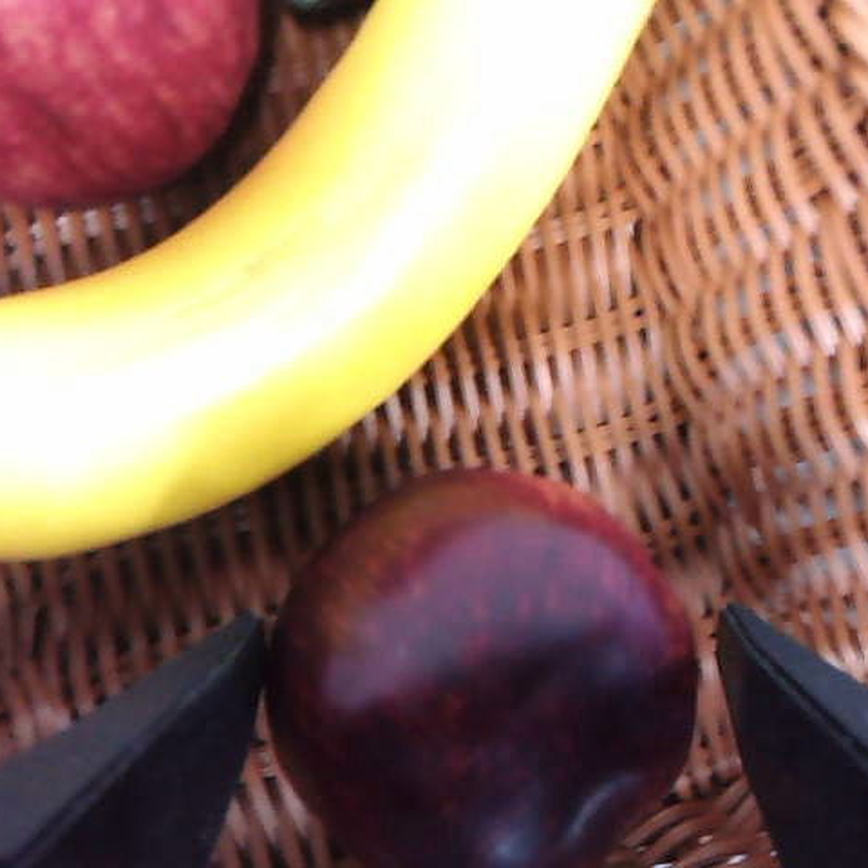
Operator: Pushing the brighter red fruit located at x=66, y=82 leftward: does that bring it nearer the image centre?
Robot: no
Operator: Which direction, right or left, must x grow across the image so that the plum gets a larger x than the yellow banana?
Robot: right
Operator: If a tag for the gripper must sit beside it facing away from the brighter red fruit located at x=66, y=82, should it go on the gripper's left or right side?
Robot: right
Operator: I want a half-size crop that excludes the yellow banana. Which half do I discard, right or left?
Robot: left
